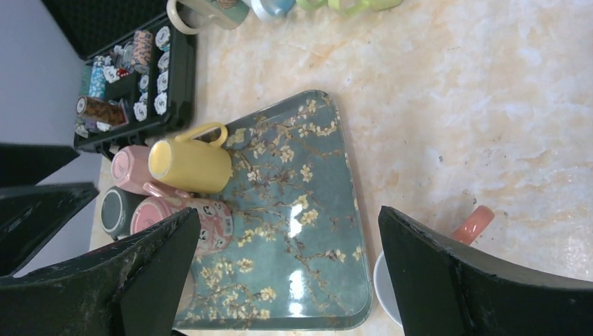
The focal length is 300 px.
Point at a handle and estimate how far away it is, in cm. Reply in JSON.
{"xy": [192, 133], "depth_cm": 43.9}
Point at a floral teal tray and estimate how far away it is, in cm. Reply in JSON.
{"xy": [287, 280], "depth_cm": 41.3}
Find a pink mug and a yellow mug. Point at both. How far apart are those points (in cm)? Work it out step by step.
Pink mug: at (130, 173), depth ≈ 44.2 cm
Yellow mug: at (188, 161), depth ≈ 42.3 cm
Offset across the image ≈ 9.5 cm
Depth offset = 44.2 − 42.3 = 1.9 cm
Total distance = √(offset across the image² + depth offset²) = √(9.5² + 1.9²) = 9.7 cm
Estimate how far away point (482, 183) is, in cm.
31.5
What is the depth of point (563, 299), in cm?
4.8
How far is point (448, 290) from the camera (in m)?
0.083
